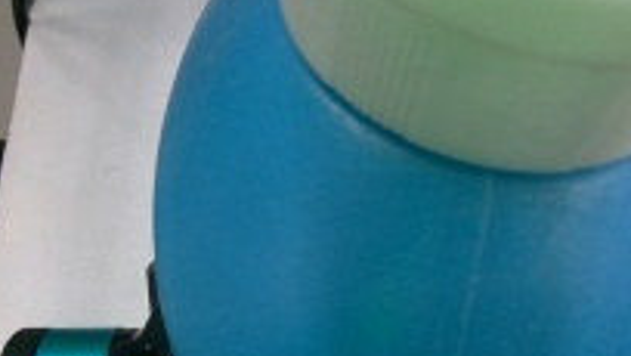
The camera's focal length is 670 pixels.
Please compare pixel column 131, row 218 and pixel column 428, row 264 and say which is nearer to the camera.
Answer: pixel column 428, row 264
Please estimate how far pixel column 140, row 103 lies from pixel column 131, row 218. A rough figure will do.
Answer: 8 centimetres
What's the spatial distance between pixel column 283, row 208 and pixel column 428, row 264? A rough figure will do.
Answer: 1 centimetre
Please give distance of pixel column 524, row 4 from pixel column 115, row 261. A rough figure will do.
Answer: 34 centimetres
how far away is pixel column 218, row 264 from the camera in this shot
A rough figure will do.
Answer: 5 centimetres
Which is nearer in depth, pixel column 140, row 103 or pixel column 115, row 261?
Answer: pixel column 115, row 261
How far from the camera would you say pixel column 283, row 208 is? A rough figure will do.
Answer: 5 centimetres
